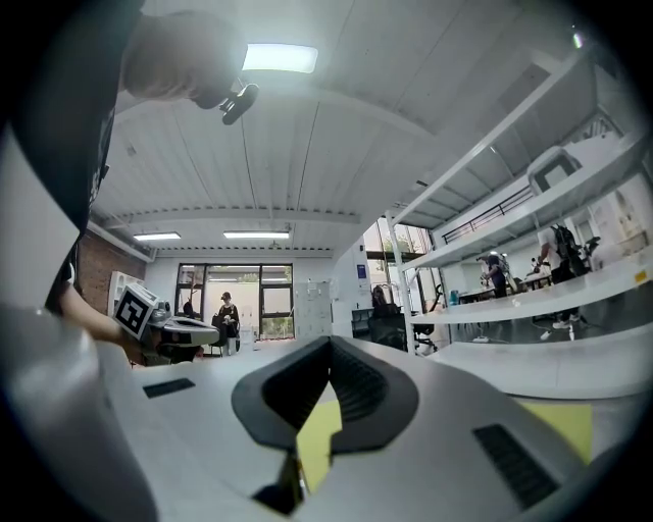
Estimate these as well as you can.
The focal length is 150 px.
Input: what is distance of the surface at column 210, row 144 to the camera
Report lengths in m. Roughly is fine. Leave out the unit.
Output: 1.20
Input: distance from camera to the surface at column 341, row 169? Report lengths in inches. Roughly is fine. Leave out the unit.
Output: 74
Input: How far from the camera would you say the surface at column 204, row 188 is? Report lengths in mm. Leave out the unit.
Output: 1757
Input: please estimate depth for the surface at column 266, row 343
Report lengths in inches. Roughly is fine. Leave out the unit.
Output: 133
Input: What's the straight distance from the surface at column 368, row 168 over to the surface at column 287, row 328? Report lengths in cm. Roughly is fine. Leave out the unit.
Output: 408
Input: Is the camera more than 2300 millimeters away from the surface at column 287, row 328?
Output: Yes
